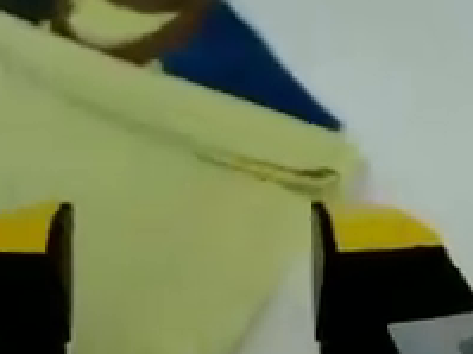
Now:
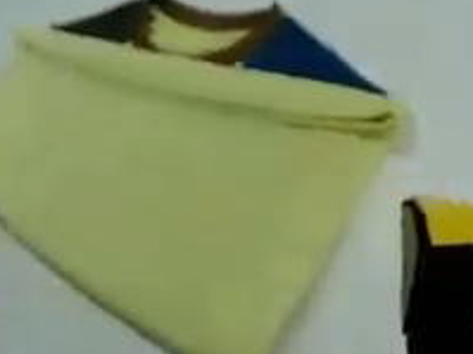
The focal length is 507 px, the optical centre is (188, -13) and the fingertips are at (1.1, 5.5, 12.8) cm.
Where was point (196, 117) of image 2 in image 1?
[99, 132]
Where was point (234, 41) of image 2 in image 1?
[156, 27]
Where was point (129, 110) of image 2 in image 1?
[42, 111]
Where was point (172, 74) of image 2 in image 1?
[82, 71]
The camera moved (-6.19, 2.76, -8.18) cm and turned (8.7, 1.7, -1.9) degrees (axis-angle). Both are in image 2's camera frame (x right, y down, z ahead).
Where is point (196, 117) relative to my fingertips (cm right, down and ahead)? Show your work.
In image 1: (99, 132)
Lens distortion: small
With the camera's turn undone = (99, 132) rotated by (-8.7, -1.7, 1.9) degrees = (71, 217)
Shift in x = 71 - 196 = -125 px
Pixels from centre = 71 - 188 = -117 px
Depth = (focal length * move right - pixels from centre * move ahead) / shift = (507 * (-6.19) - (-117) * (-8.18)) / (-125) = (-3138.33 - 957.06) / (-125) = -4095.39 / (-125) = 32.8 cm
Right of the camera ~ 0.5 cm
Down from the camera ~ 8.7 cm
From the fingertips = (right, down, depth) - fingertips = (0.5, 8.7, 32.8) - (1.1, 5.5, 12.8) = (-0.6, 3.2, 20.0) cm
Is that point where the fingertips would close? no
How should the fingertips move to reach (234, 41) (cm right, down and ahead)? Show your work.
In image 1: (156, 27)
Lens distortion: small
With the camera's turn undone = (156, 27) rotated by (-8.7, -1.7, 1.9) degrees = (137, 105)
Shift in x = 137 - 234 = -97 px
Pixels from centre = 137 - 188 = -51 px
Depth = (focal length * move right - pixels from centre * move ahead) / shift = (507 * (-6.19) - (-51) * (-8.18)) / (-97) = (-3138.33 - 417.18) / (-97) = -3555.51 / (-97) = 36.7 cm
Right of the camera = (x - centre x) * depth / focal length = (234 - 188) * 36.7 / 507 = 3.3 cm
Down from the camera = (y - centre y) * depth / focal length = (41 - (-13)) * 36.7 / 507 = 3.9 cm
From the fingertips = (right, down, depth) - fingertips = (3.3, 3.9, 36.7) - (1.1, 5.5, 12.8) = (2.2, -1.6, 23.9) cm
Is that point where the fingertips would close? no
